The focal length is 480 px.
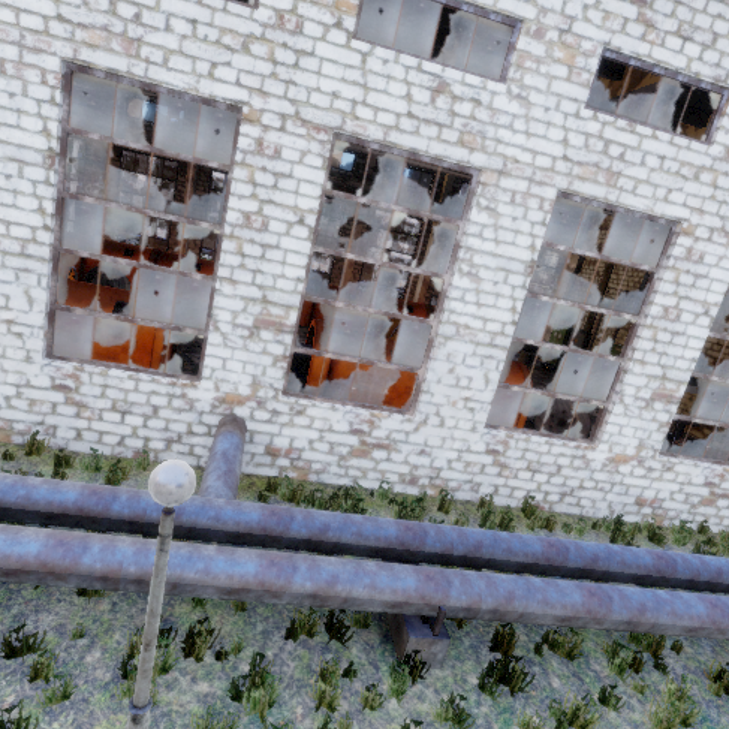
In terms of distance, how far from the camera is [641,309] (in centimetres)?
1072

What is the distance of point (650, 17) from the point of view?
28.9ft

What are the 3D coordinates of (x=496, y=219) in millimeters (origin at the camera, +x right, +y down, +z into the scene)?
(2543, -2833, 9404)

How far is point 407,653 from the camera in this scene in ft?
20.9

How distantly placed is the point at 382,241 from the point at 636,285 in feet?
85.9

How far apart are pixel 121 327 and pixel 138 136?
15982 millimetres

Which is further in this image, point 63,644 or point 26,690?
point 63,644

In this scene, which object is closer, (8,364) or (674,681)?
(674,681)

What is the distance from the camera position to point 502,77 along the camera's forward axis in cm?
874

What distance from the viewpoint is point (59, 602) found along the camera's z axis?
6005 millimetres

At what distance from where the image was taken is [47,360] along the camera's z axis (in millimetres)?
8725

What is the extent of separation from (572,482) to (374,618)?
21.6ft

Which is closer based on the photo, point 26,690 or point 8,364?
point 26,690

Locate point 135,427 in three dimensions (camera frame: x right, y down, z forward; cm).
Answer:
(-457, 125, 934)

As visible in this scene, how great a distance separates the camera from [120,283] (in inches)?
751

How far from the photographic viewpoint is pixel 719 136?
382 inches

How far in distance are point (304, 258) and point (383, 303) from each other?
50.0 feet

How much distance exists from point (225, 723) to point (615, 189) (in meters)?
10.7

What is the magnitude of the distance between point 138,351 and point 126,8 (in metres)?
7.15

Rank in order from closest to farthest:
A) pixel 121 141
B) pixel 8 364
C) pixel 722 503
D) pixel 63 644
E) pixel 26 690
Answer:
pixel 26 690 → pixel 63 644 → pixel 121 141 → pixel 8 364 → pixel 722 503

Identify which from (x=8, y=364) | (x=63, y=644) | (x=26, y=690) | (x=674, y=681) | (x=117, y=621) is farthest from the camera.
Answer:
(x=8, y=364)

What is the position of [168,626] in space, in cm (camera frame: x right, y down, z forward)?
(-252, 335, 609)

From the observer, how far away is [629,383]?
1104 centimetres
